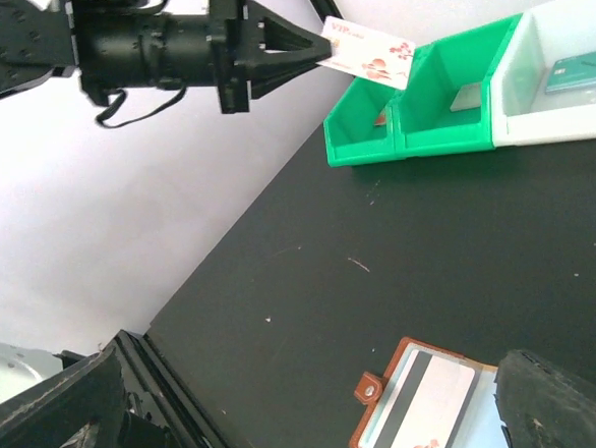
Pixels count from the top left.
### Along the gripper's axis, how far is the white card @ column 374, row 55 ahead of the jaws (centimetres)? Number only.
31.1

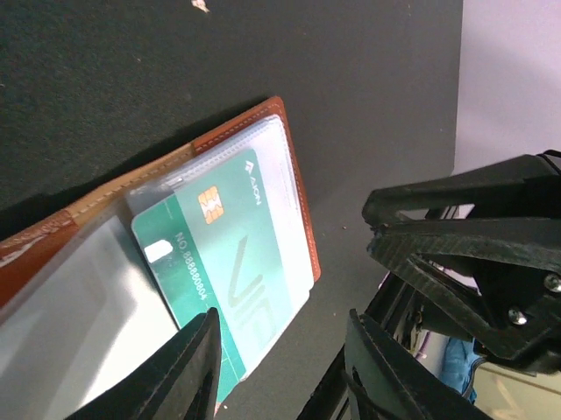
### Along the gripper's axis, how far is the teal VIP card @ column 207, row 240 ahead of the jaws (centimetres)? Number only.
3.1

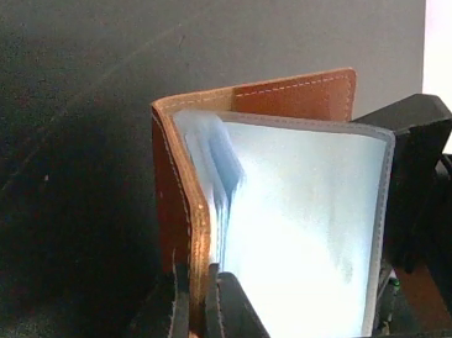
### Along the gripper's axis, how far is the brown card holder @ column 322, row 95 ahead of the jaws (centimetres)? Number only.
8.1

